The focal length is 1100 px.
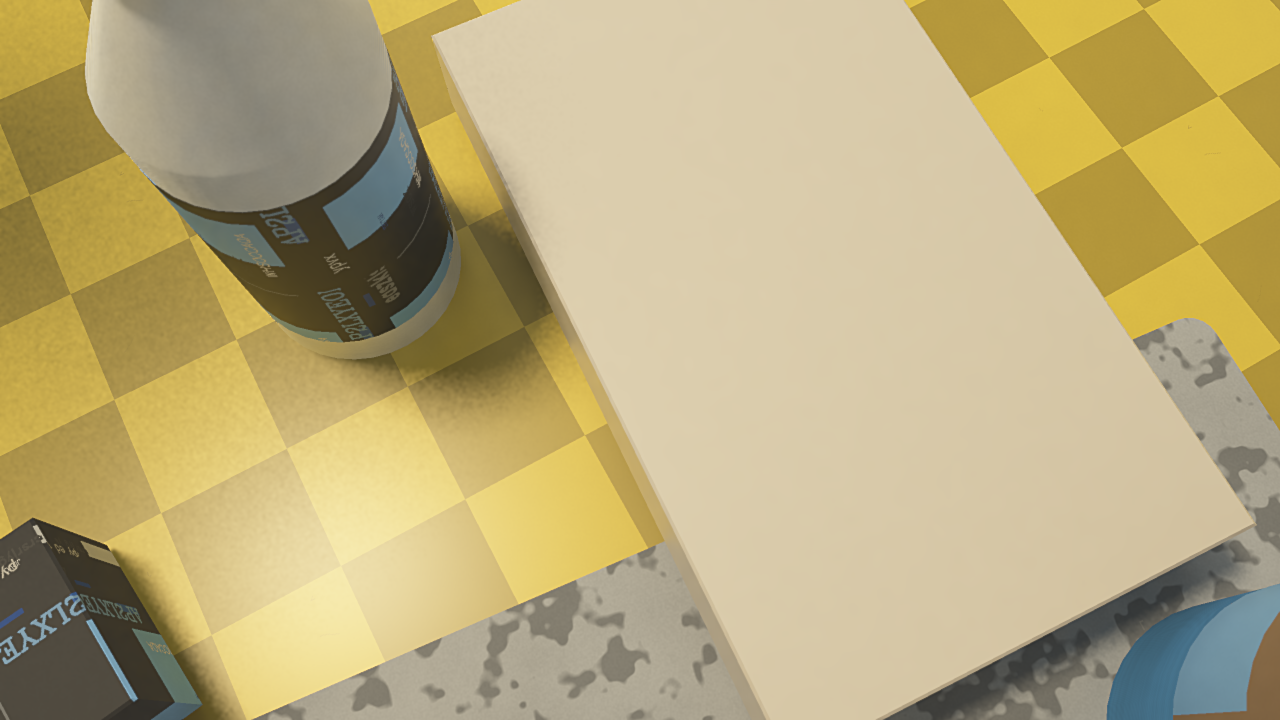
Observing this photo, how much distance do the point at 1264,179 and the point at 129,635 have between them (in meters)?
0.362

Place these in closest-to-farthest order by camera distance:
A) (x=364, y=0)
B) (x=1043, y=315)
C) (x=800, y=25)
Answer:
(x=364, y=0) → (x=1043, y=315) → (x=800, y=25)

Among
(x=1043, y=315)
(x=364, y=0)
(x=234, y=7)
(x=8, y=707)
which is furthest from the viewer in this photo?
(x=1043, y=315)

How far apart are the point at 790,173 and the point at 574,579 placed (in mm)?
130

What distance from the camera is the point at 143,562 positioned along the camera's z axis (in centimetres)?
31.3

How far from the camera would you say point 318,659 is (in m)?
0.303

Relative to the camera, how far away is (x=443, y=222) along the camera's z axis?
0.314 m

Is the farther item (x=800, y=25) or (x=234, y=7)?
(x=800, y=25)

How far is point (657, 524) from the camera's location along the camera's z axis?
31.0cm

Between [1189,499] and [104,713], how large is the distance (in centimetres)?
26.9

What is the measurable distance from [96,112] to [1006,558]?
23.2 cm

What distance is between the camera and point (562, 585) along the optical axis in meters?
0.308

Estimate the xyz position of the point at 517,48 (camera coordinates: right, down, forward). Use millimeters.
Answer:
(-36, -92, 322)

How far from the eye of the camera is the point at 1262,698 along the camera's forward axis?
220 millimetres

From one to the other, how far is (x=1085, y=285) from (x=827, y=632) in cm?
11.8

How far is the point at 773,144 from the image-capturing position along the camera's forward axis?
1.019 ft

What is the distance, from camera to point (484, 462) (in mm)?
322

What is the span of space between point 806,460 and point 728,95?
11.0cm

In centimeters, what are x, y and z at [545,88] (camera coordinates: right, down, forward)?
(-2.7, -7.9, 31.7)

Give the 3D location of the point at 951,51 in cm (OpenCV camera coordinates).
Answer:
(10.4, -10.3, 36.7)

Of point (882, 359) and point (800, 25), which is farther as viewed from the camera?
point (800, 25)

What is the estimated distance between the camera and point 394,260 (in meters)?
0.289
